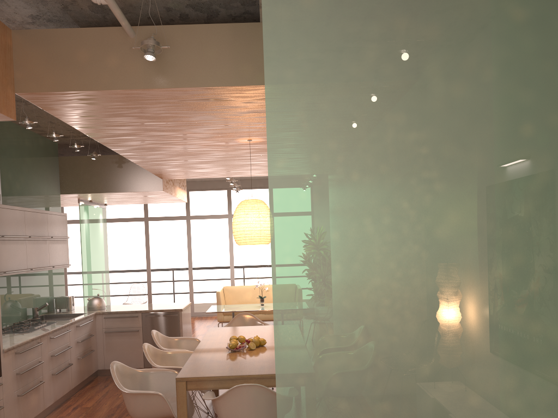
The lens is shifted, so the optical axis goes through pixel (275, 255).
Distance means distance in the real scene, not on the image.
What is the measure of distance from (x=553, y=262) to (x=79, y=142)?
690cm

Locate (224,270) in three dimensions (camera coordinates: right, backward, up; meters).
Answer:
(-1.26, -11.79, -0.36)

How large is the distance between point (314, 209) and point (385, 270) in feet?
1.32

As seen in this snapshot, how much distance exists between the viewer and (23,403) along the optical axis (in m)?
4.66

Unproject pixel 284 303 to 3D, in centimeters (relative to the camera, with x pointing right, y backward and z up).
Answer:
(4, -208, -21)

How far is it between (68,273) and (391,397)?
11143 millimetres

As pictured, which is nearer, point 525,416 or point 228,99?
point 525,416

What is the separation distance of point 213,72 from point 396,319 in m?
1.99

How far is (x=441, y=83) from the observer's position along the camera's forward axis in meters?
2.06

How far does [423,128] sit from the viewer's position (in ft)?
6.77

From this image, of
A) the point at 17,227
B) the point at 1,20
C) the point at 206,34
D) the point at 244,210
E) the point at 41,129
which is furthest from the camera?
the point at 41,129

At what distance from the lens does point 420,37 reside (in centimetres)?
205

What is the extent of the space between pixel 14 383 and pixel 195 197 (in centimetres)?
768

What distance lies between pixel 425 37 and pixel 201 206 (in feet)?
32.8

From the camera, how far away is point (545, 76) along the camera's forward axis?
206 cm

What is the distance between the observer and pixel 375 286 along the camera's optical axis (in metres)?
2.08

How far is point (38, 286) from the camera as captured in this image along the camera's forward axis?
21.4 feet

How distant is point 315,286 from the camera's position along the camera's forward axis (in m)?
2.08

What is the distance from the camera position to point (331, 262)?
2.07 metres

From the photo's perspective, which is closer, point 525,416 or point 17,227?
point 525,416

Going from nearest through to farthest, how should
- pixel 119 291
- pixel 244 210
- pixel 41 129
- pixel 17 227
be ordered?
pixel 244 210, pixel 17 227, pixel 41 129, pixel 119 291

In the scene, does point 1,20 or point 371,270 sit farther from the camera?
point 1,20

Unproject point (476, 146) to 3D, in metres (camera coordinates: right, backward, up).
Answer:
(0.86, -2.07, 0.47)
